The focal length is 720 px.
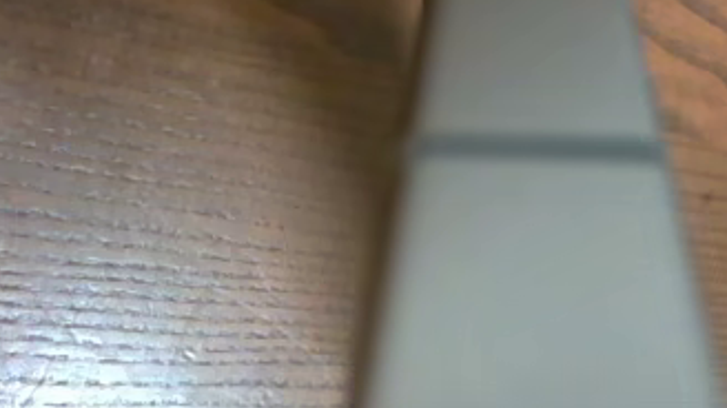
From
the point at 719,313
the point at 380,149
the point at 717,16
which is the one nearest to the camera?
the point at 380,149

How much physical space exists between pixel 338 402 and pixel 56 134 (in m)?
0.089

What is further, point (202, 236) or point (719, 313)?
point (719, 313)

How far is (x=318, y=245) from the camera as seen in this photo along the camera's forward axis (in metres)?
0.174

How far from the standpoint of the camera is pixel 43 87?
0.489ft

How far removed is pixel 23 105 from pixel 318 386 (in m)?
0.089

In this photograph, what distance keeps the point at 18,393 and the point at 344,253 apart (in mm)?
72

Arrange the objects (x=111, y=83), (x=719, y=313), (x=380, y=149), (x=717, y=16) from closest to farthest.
(x=111, y=83), (x=380, y=149), (x=717, y=16), (x=719, y=313)

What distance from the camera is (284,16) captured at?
159mm

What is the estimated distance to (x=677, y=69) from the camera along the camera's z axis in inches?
7.74

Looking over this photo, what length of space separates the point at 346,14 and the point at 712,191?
0.129m

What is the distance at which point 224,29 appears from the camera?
0.513 feet

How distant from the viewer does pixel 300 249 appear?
0.173 m

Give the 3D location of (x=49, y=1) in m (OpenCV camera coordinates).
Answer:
(-0.057, -0.038, 0.146)

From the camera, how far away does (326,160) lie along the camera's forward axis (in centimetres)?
17.0

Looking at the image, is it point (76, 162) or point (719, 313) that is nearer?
point (76, 162)

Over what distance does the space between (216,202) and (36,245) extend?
0.112 ft

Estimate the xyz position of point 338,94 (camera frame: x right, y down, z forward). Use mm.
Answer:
(-5, -25, 167)

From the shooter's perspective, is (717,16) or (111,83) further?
(717,16)

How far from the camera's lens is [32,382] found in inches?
6.38

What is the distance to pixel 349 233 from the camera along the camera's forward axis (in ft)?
0.578

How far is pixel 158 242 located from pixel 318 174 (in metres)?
0.036

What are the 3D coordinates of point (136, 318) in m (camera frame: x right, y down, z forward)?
(-0.047, 0.024, 0.166)
